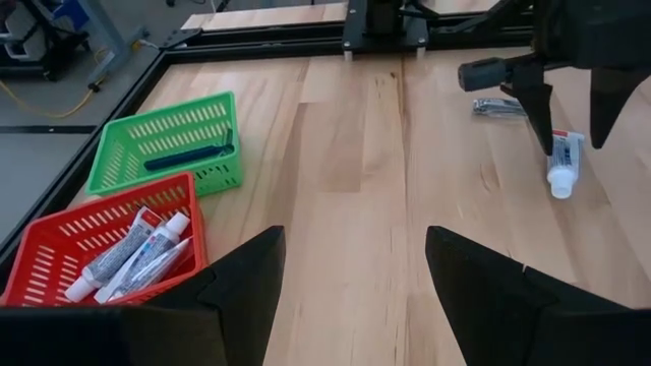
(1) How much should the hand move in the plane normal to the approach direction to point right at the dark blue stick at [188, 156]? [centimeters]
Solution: In the end effector's frame, pointing the fingers straight at the dark blue stick at [188, 156] calls for a shift of 18.0 centimetres to the left and 4.6 centimetres down.
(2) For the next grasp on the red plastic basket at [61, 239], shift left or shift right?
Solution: I'd say left.
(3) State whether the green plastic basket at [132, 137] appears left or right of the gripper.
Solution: That's left.
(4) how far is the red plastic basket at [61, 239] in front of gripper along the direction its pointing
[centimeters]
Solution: Looks like 17.9 centimetres.
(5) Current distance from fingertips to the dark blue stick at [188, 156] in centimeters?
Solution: 34.4 centimetres, roughly.
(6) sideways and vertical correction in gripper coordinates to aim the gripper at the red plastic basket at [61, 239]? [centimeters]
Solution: It's 26.7 centimetres to the left and 10.0 centimetres down in the gripper's frame.
